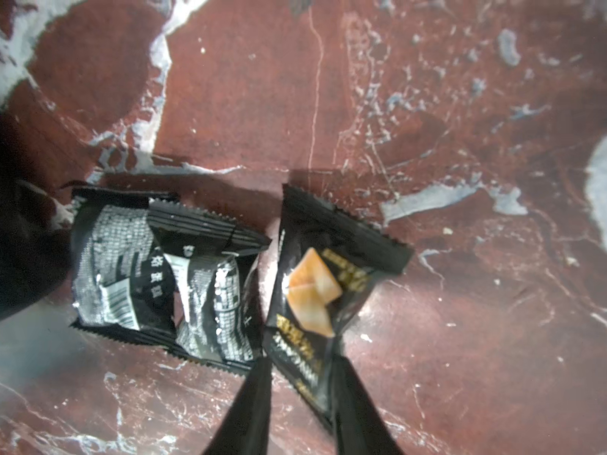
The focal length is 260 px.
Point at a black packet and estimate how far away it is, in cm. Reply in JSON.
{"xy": [211, 250], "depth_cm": 10.2}
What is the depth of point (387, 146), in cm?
9.6
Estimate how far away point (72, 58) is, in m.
0.114
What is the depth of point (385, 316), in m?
0.118
